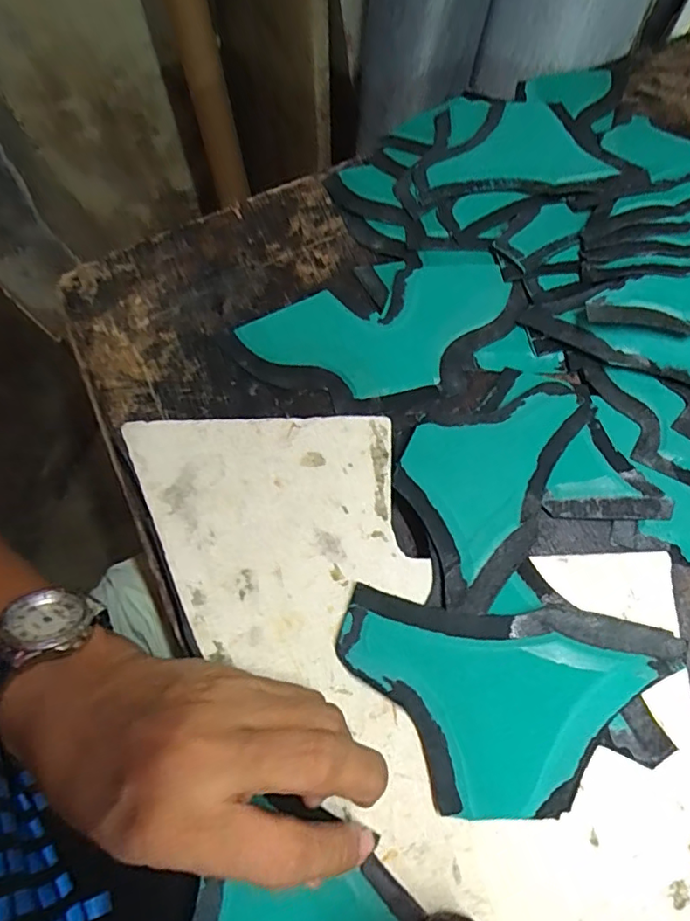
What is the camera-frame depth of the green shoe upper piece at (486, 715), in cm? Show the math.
Opposite edges: (344, 616), (668, 673)
Physical size across the view ≈ 14.1 cm
Apparent size = √((668 − 344)² + (673 − 616)²) = 329 px
Focal length ≈ 540 px
Distance from the camera = focal length × physical size ÷ apparent size = 540 × 14.1 ÷ 329 = 23.1 cm
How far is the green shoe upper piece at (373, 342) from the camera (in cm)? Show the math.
Opposite edges: (258, 356), (499, 267)
Physical size across the view ≈ 15.8 cm
Apparent size = √((499 − 258)² + (356 − 267)²) = 257 px
Distance from the camera = focal length × physical size ÷ apparent size = 540 × 15.8 ÷ 257 = 33.2 cm
